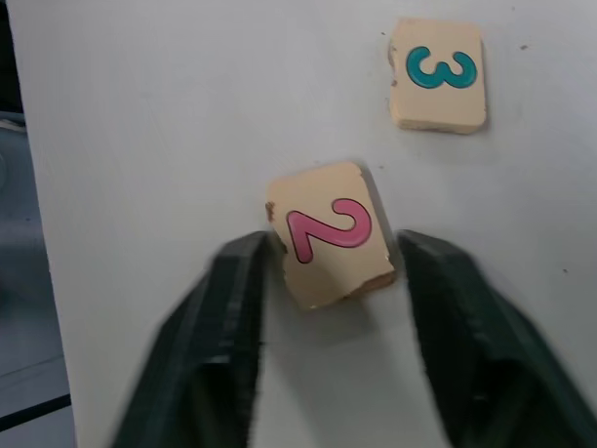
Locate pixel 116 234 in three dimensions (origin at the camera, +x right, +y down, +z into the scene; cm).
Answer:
(-4.9, 0.3, 10.2)

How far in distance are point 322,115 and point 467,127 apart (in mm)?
42

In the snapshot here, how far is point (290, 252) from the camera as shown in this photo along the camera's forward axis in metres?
0.10

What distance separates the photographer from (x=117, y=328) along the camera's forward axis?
95mm

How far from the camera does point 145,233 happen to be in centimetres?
10.2

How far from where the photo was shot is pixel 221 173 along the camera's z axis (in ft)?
0.35

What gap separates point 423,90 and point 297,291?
0.07 metres

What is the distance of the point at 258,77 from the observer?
114 millimetres

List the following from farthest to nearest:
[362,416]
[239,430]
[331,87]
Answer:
[331,87]
[362,416]
[239,430]

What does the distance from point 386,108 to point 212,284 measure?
73 millimetres

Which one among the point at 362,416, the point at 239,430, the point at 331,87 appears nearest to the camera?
the point at 239,430

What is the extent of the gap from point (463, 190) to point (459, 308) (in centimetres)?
4.9

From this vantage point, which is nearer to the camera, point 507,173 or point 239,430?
point 239,430

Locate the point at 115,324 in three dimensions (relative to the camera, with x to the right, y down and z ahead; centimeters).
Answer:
(-4.6, 2.5, 9.5)

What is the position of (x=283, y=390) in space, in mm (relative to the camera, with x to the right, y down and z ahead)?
(-4, 40, 91)

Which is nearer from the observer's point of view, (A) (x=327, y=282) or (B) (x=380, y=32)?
(A) (x=327, y=282)

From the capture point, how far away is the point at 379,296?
0.321 feet

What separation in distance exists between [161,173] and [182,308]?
0.167 ft

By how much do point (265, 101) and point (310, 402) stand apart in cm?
8.2

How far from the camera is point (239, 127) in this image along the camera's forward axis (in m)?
0.11

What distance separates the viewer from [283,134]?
109mm

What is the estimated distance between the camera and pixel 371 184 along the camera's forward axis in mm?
105

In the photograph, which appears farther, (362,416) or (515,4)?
(515,4)
